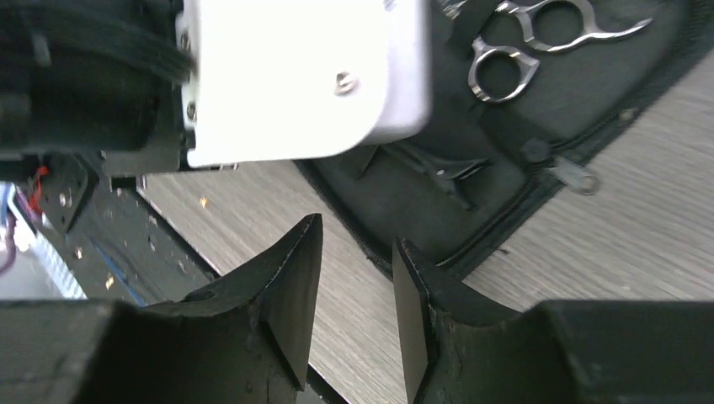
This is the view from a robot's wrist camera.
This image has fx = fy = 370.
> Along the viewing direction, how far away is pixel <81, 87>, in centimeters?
10.1 cm
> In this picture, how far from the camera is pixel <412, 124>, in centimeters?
8.1 cm
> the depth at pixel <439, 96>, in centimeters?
18.9 cm
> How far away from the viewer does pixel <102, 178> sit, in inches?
13.1 in
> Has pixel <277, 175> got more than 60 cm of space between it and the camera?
no
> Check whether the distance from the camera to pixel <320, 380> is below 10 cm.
no
